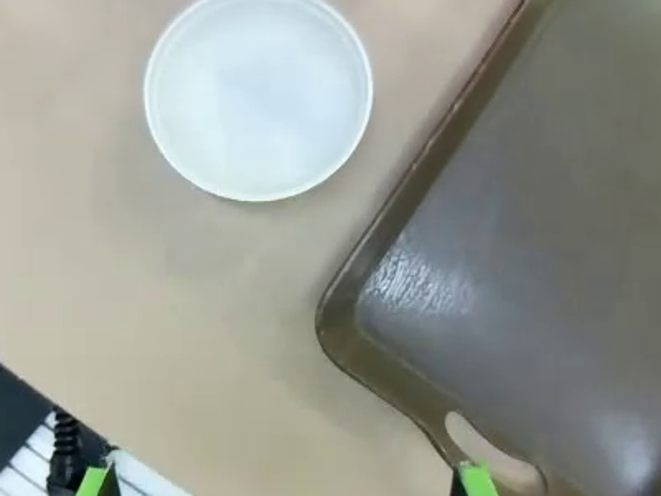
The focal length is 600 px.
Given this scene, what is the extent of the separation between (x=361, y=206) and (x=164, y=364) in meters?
0.15

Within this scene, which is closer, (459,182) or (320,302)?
(320,302)

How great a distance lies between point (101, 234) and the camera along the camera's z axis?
1.083ft

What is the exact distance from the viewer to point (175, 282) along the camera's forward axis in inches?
13.11

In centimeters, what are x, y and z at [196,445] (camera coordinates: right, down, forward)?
(-7.9, 11.7, 33.5)

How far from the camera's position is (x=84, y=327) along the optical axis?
330mm

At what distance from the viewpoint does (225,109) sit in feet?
1.09

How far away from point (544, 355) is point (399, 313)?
0.311 ft

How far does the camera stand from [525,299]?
342mm

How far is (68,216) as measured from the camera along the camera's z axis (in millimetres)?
329

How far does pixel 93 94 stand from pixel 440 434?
0.28 metres

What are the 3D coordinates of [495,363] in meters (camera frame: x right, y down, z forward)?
(0.099, 0.067, 0.342)

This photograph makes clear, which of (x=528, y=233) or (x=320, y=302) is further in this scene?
(x=528, y=233)

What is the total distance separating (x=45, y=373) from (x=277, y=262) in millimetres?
158

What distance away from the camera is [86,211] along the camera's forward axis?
0.33 meters

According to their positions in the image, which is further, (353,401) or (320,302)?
(353,401)

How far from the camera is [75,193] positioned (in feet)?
1.08

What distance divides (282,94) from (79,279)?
0.16 meters

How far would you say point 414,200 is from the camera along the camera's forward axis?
334 millimetres

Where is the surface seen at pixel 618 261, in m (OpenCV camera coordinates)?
(0.180, 0.004, 0.344)

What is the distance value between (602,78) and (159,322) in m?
0.31
